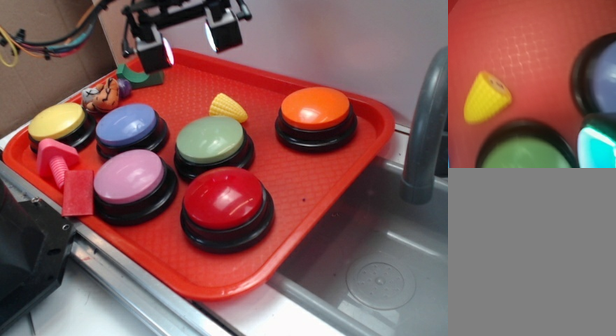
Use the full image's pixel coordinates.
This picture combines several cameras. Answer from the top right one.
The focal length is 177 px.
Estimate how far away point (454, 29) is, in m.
0.16
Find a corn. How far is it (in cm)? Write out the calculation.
Position in the image: (486, 98)
Edges: (476, 123), (498, 79)
Span in the image = sqrt((498 - 476)^2 + (123 - 79)^2) = 49 px
Actual span ≈ 4.1 cm
Depth = focal length * actual span / span in the image = 177 * 4.1 / 49 = 14.8 cm
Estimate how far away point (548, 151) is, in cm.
12.6
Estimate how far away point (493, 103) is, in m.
0.14
